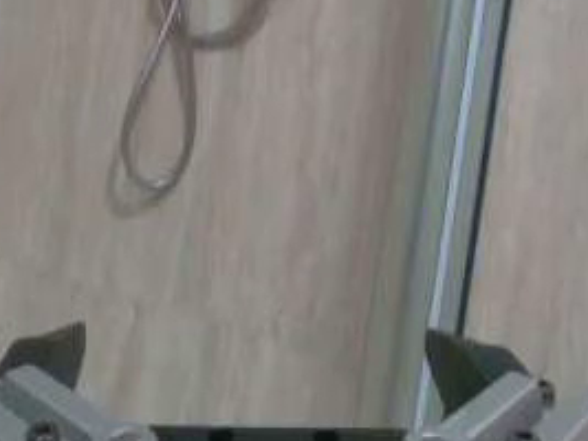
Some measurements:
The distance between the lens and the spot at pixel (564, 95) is 1.2m.
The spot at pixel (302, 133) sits 1.2m from the camera.
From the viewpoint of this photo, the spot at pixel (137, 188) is 1.2m away.
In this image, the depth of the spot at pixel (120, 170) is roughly 1.2m.
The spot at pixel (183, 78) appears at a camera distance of 1.2m.
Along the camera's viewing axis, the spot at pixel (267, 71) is 1.2m out.
